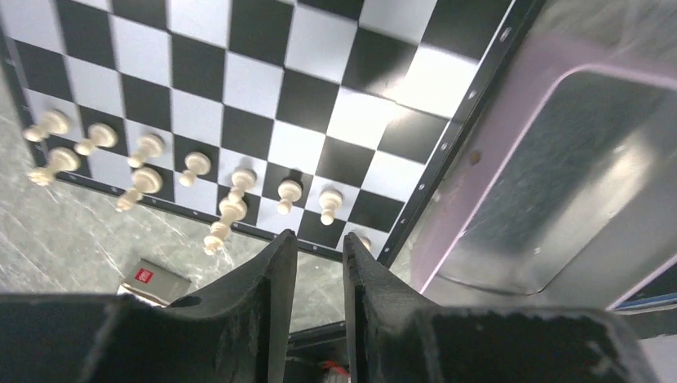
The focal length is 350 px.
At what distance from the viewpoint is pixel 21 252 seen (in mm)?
362

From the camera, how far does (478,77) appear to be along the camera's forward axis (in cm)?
17.9

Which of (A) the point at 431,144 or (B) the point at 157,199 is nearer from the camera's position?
(A) the point at 431,144

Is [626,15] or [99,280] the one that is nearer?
[626,15]

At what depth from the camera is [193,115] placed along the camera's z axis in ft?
0.70

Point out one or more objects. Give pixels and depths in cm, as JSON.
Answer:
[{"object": "board", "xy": [307, 44], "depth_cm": 17.9}]

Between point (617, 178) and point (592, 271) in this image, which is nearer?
point (617, 178)

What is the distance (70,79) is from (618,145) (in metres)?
0.33

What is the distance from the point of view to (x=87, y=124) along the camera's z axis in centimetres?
22.8

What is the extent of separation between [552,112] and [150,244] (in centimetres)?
33.6

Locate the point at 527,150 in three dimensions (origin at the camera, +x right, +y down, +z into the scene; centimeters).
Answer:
(11.5, -2.5, 21.5)

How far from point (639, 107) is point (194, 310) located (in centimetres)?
23.8

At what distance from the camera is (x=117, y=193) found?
0.27m

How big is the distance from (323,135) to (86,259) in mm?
306

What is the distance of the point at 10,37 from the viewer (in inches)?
7.78

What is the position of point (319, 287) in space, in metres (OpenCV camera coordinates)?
(-0.018, 0.091, 0.333)

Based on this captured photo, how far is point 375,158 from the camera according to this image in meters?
0.22

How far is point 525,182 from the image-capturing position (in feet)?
0.75
